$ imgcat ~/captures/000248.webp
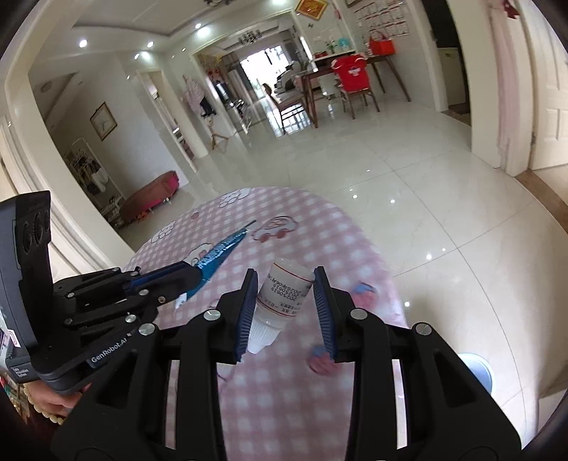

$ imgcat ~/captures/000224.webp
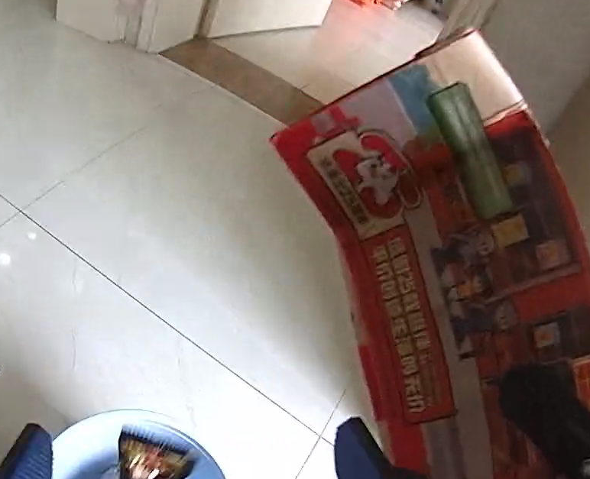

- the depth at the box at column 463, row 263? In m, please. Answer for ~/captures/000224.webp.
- 0.15 m
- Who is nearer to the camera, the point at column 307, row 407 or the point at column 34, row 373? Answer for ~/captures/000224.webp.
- The point at column 34, row 373
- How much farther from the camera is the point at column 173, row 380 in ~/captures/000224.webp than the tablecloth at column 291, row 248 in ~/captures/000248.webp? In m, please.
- 0.53 m
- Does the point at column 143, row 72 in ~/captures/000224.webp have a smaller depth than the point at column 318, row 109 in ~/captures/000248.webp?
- Yes
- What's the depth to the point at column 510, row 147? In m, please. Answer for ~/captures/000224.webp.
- 0.14 m
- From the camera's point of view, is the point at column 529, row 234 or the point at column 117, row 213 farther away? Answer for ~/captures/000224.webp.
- The point at column 117, row 213
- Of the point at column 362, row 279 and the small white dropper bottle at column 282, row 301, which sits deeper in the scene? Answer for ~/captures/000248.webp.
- The point at column 362, row 279
